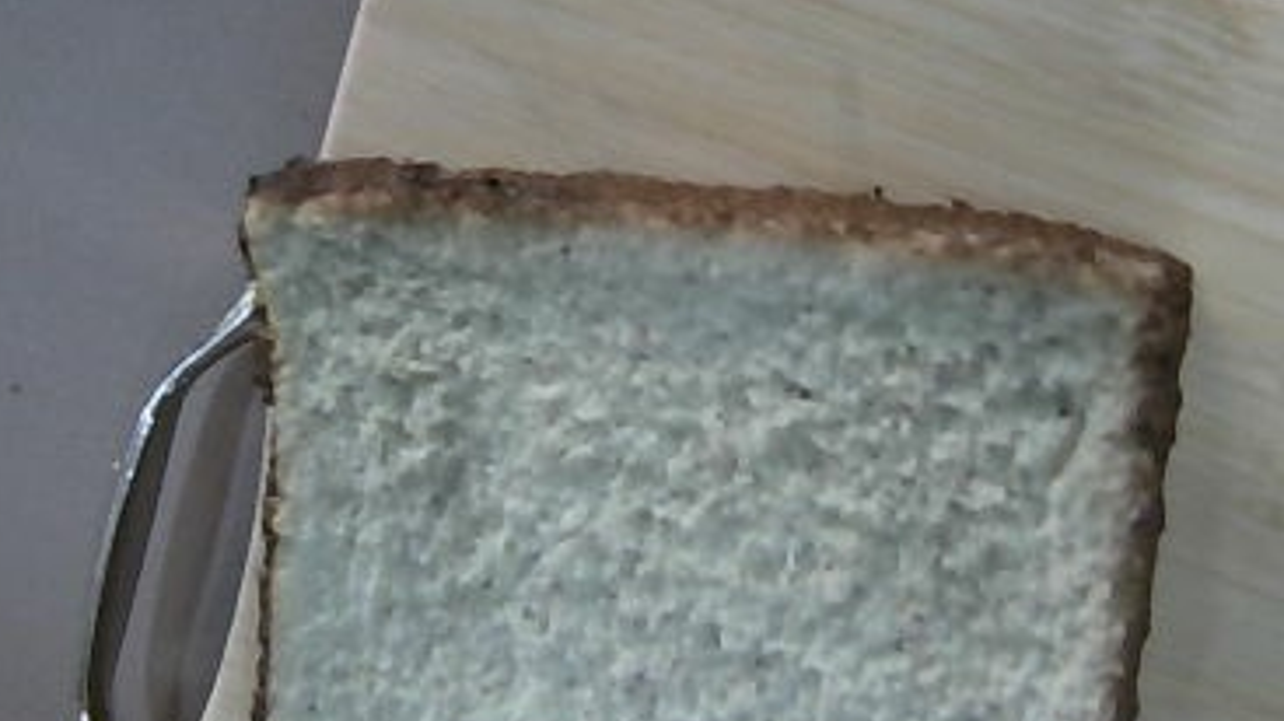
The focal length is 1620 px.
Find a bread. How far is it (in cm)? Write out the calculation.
Pixel: (729, 505)
Edge pixels: (264, 619), (1130, 669)
Size in pixels = √((1130 - 264)² + (669 - 619)²) = 867 px
Real size ≈ 10.0 cm
Distance = focal length · real size / size in pixels = 1620 · 10.0 / 867 = 18.7 cm
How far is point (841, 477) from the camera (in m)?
0.174
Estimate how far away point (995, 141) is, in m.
0.178
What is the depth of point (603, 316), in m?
0.177
